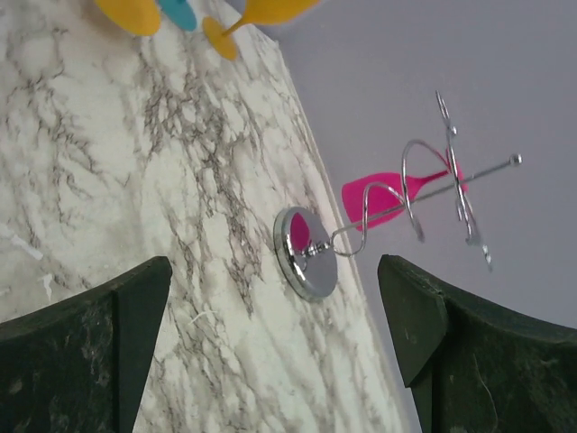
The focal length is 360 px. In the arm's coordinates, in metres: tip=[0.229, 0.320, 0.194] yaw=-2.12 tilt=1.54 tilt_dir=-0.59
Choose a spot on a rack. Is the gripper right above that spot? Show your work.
Rack: at (306, 253)
Going straight down, the gripper lands at: (53, 343)
Error right in the picture ≈ 0.275 m
Error up in the picture ≈ 0.190 m
Picture right, in the arm's axes = (cos(yaw), sin(yaw)) = (cos(-2.12), sin(-2.12)) = (-0.522, -0.853)
Picture up, in the arm's axes = (-sin(yaw), cos(yaw)) = (0.853, -0.522)
Move = error right × picture right + error up × picture up = 0.275 × (-0.522, -0.853) + 0.190 × (0.853, -0.522) = (0.019, -0.334) m
Target = tip + move = (0.229, 0.320) + (0.019, -0.334) = (0.248, -0.014) m
Length of the move = √(0.019² + (-0.334)²) = 0.335 m
Lined up (within 0.02 m)? 0.335 ≥ 0.02, so no
